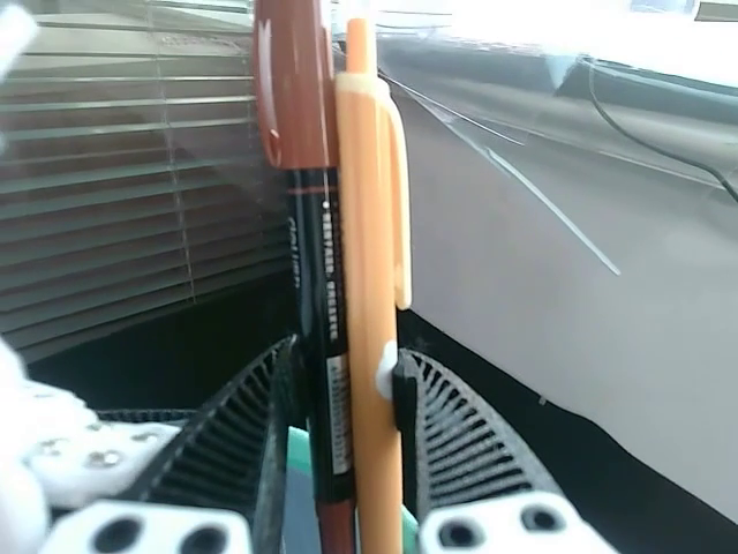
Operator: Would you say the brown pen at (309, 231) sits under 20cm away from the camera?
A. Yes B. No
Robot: A
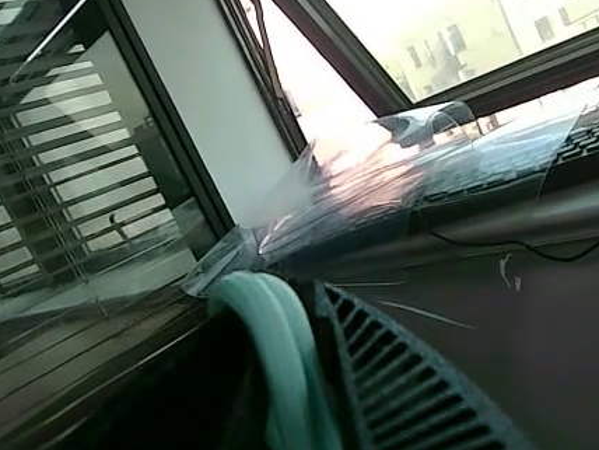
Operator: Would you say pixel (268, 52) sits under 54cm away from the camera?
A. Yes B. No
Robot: B
